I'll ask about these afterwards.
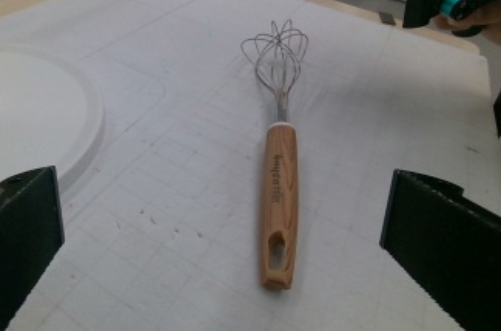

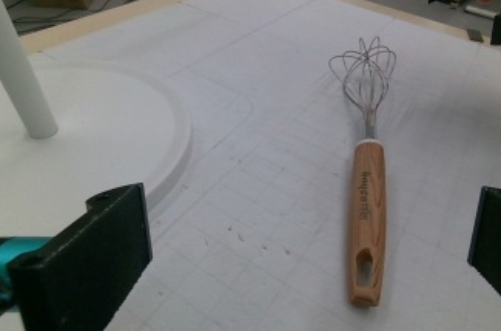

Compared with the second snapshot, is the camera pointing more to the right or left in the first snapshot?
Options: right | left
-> right
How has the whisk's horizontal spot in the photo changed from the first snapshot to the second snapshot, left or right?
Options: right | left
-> right
